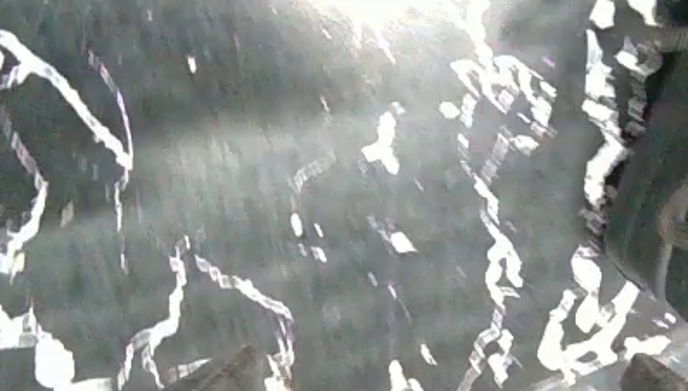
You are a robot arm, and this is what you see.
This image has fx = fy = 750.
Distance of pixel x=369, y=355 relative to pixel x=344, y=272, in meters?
0.039
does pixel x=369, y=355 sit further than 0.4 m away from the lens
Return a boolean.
false
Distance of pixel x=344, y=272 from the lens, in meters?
0.217
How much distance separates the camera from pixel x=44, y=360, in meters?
0.196
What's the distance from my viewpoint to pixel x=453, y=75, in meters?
0.193
